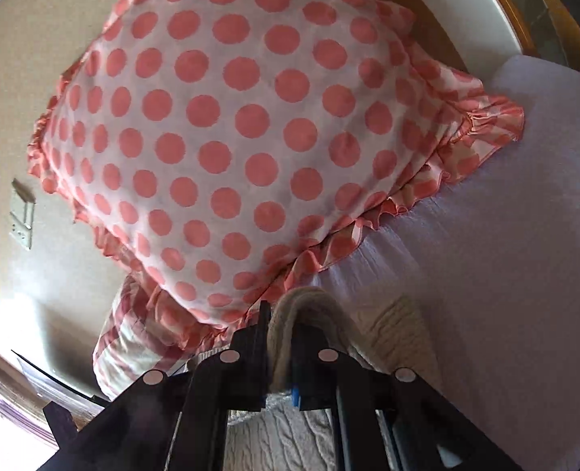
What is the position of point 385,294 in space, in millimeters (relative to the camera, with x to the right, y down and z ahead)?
(76, 46, 185)

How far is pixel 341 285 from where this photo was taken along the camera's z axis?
225 mm

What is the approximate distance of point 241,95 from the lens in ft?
0.559

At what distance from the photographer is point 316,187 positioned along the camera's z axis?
0.207 metres

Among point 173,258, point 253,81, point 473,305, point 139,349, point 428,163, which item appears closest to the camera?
point 473,305

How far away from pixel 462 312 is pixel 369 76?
19.2 cm

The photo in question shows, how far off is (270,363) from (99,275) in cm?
51.3

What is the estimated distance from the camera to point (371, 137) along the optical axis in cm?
19.0

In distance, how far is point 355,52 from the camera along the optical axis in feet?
0.522

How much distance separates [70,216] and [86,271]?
0.144 m

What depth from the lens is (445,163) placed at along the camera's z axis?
197 millimetres

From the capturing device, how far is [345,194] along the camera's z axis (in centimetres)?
21.2

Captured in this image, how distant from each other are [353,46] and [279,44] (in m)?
0.061

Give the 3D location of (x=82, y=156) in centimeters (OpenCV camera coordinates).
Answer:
(-21.5, -8.7, 18.4)

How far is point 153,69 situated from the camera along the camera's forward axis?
0.149m

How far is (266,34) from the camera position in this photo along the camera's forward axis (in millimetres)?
146

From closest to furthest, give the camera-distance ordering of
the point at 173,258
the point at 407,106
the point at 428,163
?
the point at 407,106 → the point at 428,163 → the point at 173,258

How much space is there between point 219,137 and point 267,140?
0.039m

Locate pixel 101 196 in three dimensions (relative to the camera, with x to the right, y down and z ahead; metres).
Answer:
(-0.198, -0.044, 0.206)

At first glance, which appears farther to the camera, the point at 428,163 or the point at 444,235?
the point at 428,163

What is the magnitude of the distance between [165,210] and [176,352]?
23.4cm

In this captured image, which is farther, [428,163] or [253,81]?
[428,163]

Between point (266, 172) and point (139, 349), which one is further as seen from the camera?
point (139, 349)
